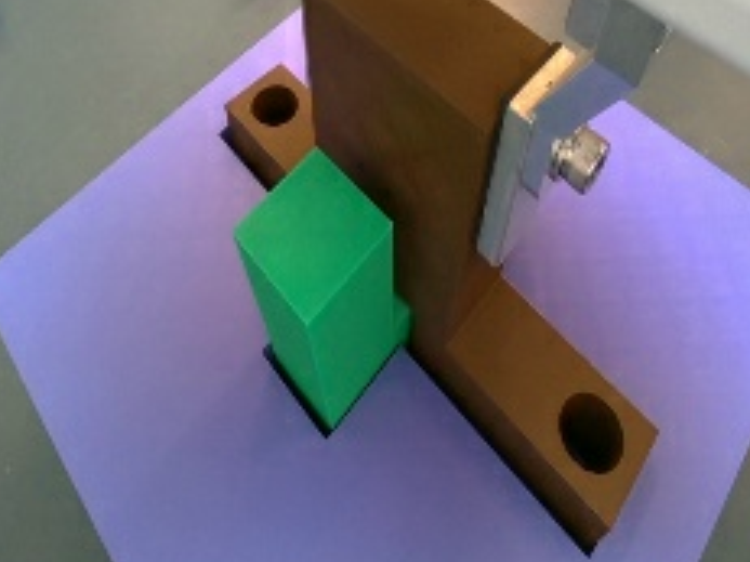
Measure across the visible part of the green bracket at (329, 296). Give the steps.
Actual span ≈ 6.1 cm
Edge pixels: (249, 215), (389, 356)
Span in pixels = √((389 − 249)² + (356 − 215)²) = 199 px
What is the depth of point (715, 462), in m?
0.16
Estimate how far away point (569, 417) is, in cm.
17.7
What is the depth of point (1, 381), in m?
0.23
